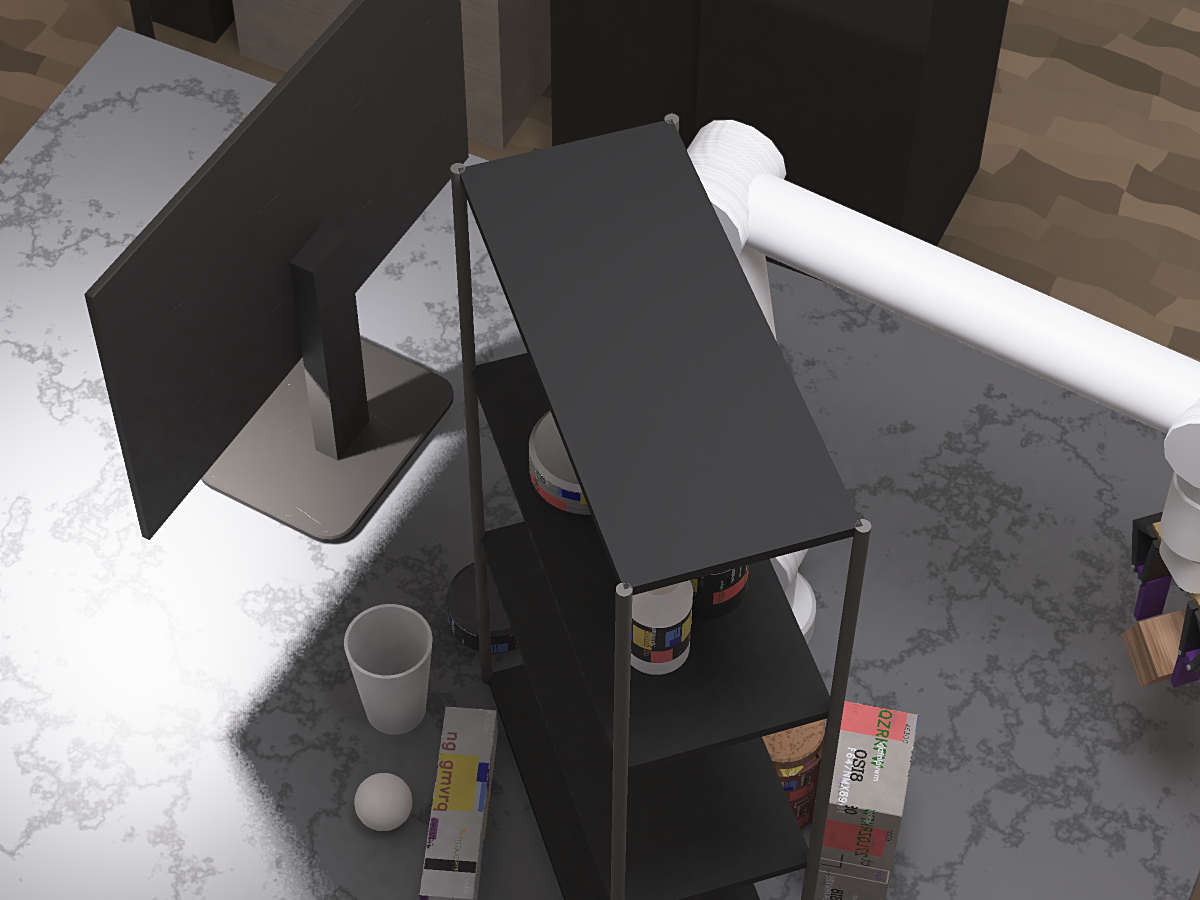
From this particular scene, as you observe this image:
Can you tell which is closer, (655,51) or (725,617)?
(725,617)

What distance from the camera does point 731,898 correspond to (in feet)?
7.120

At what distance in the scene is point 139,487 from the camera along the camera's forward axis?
7.091 ft

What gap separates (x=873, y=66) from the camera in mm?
3345

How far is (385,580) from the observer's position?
93.44 inches

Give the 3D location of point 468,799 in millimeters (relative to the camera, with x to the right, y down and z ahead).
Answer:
(-112, 296, 2192)

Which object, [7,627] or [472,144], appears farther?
[472,144]

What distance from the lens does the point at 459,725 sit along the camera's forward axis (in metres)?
2.235

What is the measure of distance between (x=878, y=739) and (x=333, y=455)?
63.7cm

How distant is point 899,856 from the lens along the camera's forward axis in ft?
7.234

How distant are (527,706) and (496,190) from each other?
0.654 meters

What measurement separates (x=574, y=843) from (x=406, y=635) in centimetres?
23.2

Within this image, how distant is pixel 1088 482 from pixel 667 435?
2.974 feet

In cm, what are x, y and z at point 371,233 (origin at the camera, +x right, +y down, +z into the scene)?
(-20.9, -19.8, 236.5)

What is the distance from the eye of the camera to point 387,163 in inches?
91.85

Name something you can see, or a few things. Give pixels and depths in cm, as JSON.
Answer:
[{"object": "box", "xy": [460, 805], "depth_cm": 218.8}, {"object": "cup", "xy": [390, 653], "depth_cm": 226.9}]

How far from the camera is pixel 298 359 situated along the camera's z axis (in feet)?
7.665

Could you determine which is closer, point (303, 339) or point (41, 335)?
point (303, 339)
